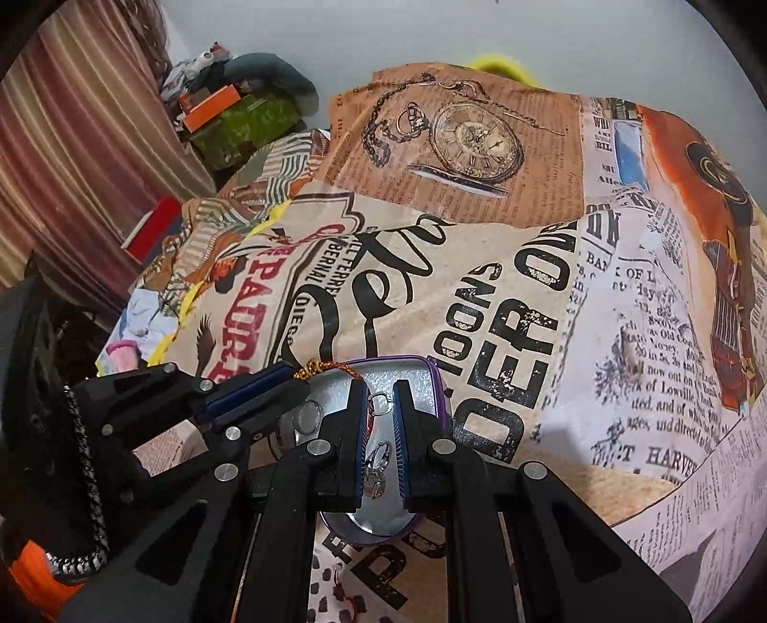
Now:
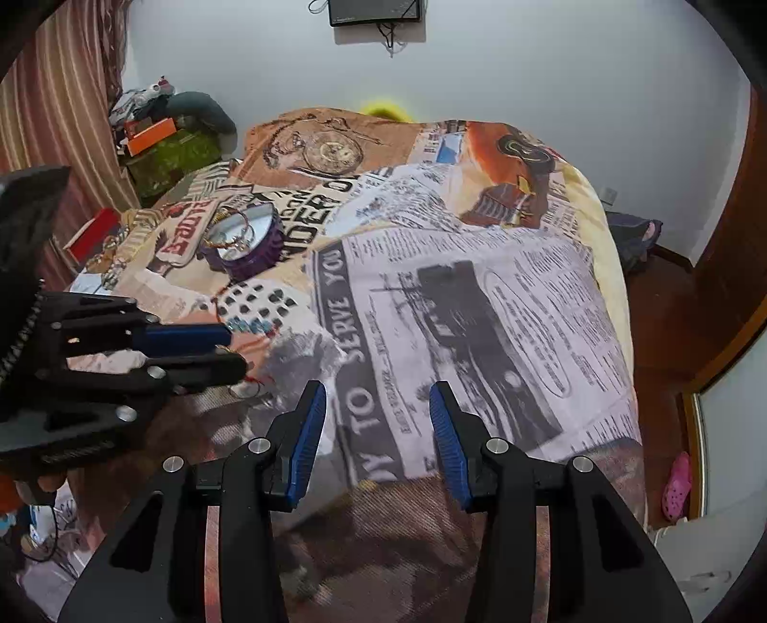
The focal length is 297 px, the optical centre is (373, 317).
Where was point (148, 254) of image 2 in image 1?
[190, 355]
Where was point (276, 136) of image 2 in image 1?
[379, 109]
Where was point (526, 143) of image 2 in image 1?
[717, 162]
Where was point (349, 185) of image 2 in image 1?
[563, 268]
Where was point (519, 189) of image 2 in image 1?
[729, 255]
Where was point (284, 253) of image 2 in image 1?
hidden
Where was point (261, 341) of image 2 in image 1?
out of view
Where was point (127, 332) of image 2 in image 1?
moved
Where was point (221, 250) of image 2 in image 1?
hidden
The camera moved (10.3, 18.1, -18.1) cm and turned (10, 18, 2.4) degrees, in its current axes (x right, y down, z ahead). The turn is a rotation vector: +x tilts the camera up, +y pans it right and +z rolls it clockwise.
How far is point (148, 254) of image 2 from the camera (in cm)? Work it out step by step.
Match in image 1: (190, 355)
Lens distortion: too large to triangulate
Estimated depth: about 35.3 cm
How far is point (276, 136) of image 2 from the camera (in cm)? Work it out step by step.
Match in image 1: (379, 109)
Lens distortion: too large to triangulate
Estimated depth: about 55.0 cm
